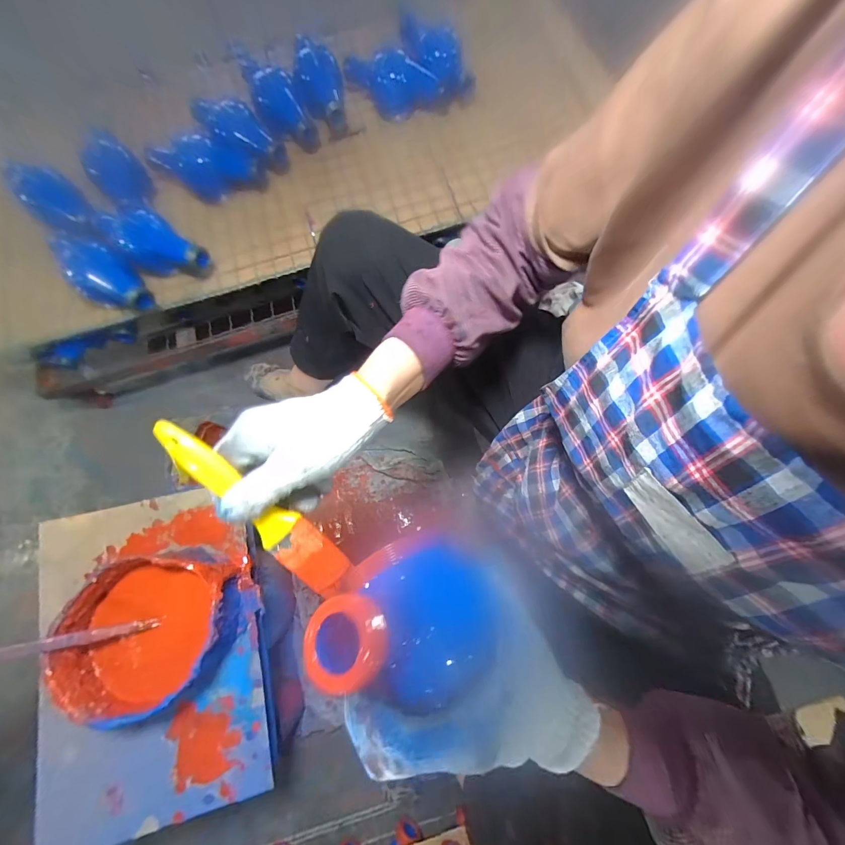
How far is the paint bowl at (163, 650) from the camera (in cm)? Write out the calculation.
Edge pixels: (70, 719), (226, 563)
Real size ≈ 26.4 cm
Size in pixels = √((226 - 70)² + (719 - 563)²) = 221 px
Focal length ≈ 360 px
Distance from the camera = focal length × real size / size in pixels = 360 × 26.4 / 221 = 43.0 cm
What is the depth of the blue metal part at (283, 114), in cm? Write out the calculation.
Edge pixels: (261, 67), (309, 152)
Real size ≈ 20.8 cm
Size in pixels = √((309 - 261)² + (152 - 67)²) = 98 px
Distance from the camera = focal length × real size / size in pixels = 360 × 20.8 / 98 = 76.4 cm
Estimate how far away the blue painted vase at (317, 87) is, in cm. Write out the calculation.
Edge pixels: (298, 36), (342, 137)
Real size ≈ 21.3 cm
Size in pixels = √((342 - 298)² + (137 - 36)²) = 110 px
Distance from the camera = focal length × real size / size in pixels = 360 × 21.3 / 110 = 69.7 cm
